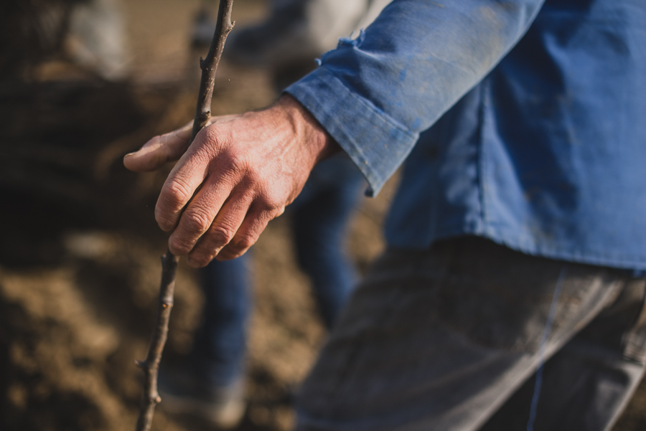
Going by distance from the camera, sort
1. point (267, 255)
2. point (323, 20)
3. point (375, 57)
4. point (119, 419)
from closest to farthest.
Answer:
point (375, 57) < point (323, 20) < point (119, 419) < point (267, 255)

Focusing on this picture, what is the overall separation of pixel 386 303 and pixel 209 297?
713mm

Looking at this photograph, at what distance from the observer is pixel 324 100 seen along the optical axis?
51cm

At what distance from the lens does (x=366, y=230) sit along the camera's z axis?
2.65 m

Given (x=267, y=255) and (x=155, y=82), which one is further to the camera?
(x=267, y=255)

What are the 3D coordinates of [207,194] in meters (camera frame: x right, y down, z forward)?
(-0.13, -0.02, 0.45)

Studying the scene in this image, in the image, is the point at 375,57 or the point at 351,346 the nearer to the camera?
the point at 375,57

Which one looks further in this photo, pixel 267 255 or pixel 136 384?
pixel 267 255

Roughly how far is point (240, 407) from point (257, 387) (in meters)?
0.18

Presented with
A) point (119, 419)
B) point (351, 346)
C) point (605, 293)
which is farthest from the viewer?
point (119, 419)

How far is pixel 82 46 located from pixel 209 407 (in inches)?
61.3

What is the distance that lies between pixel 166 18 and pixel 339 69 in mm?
4729

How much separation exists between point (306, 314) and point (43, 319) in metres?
1.12

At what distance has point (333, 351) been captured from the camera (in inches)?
37.4

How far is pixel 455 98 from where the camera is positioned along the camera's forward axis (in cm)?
56

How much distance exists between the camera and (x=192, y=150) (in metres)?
0.45

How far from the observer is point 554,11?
0.69m

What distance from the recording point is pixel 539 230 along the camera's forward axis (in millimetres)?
692

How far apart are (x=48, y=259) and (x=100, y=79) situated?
36.2 inches

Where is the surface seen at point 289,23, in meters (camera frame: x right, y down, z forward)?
(-0.10, -0.55, 1.16)

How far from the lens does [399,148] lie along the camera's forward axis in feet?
1.80

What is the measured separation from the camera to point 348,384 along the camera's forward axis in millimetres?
886

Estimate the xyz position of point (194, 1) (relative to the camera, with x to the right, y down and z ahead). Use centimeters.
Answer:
(-174, -290, 548)
